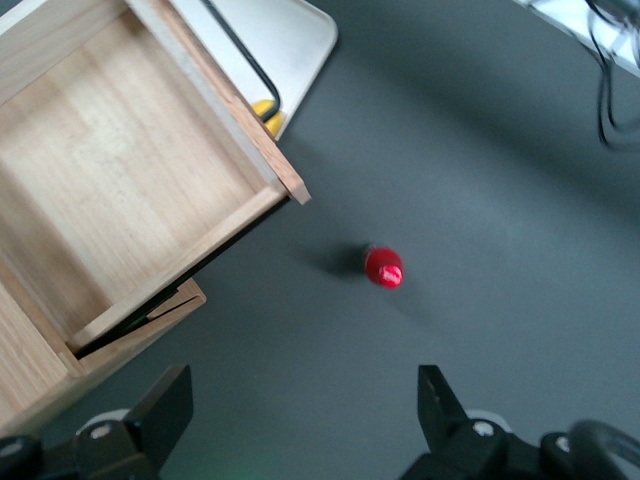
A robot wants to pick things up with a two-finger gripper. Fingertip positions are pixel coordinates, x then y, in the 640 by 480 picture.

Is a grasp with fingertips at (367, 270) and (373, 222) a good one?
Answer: No

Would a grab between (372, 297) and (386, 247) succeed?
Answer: Yes

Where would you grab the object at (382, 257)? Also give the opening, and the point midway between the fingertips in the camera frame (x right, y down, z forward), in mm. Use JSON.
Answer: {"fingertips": [[360, 278], [408, 262]], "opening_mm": 61, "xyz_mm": [73, 37, 475]}

